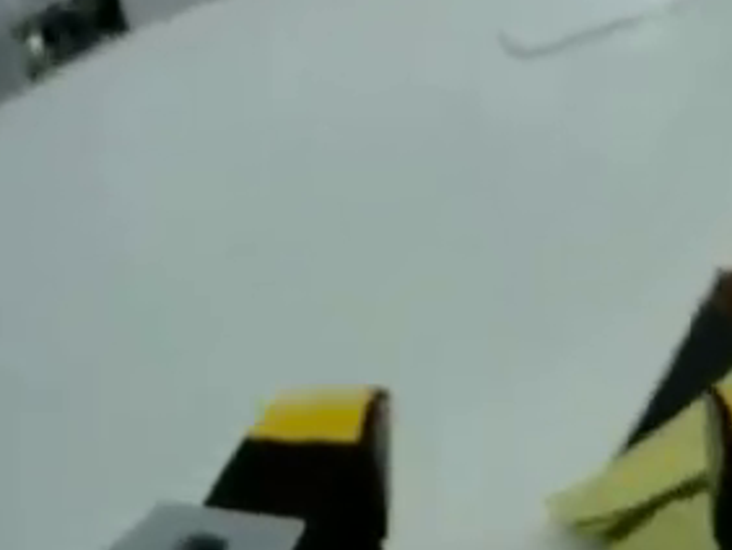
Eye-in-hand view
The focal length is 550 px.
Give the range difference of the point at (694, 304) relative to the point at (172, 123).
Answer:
approximately -310 millimetres
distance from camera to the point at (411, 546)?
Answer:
approximately 220 millimetres
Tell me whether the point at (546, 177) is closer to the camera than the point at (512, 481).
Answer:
nope
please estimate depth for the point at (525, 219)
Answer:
approximately 324 millimetres
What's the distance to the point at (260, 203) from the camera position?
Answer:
approximately 413 millimetres
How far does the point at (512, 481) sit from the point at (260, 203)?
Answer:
approximately 273 millimetres
